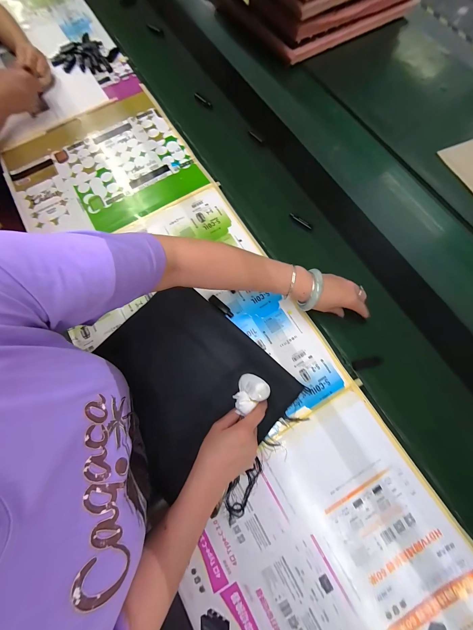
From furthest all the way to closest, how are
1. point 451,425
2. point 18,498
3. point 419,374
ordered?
point 419,374 > point 451,425 > point 18,498

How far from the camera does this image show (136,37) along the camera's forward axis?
2.247 ft

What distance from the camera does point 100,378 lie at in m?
0.267

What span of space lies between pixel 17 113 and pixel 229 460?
34.08 inches

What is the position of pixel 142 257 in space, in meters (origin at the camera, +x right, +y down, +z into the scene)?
(-0.110, -0.067, 0.280)

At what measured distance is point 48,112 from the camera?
588mm

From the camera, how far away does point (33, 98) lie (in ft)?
1.789

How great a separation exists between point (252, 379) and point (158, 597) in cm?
27.7

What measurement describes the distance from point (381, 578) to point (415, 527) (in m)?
0.085

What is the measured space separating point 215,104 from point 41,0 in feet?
2.185

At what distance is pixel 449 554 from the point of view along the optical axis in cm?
34.0

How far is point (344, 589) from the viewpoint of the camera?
339 millimetres

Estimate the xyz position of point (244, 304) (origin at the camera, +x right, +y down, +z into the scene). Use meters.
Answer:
(0.015, -0.021, 0.458)

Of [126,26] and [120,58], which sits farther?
[126,26]

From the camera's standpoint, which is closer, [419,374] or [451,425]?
[451,425]

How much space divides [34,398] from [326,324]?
0.427 m

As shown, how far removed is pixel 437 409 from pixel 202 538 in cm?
45.6

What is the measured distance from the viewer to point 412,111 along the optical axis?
0.654 metres

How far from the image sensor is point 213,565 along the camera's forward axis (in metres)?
0.353

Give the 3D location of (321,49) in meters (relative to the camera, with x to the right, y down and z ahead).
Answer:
(0.230, -0.718, 0.646)

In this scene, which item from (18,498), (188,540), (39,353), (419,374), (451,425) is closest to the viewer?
(18,498)

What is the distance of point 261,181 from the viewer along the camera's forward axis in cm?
55.7

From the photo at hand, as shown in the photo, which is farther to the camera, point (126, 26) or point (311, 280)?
point (126, 26)
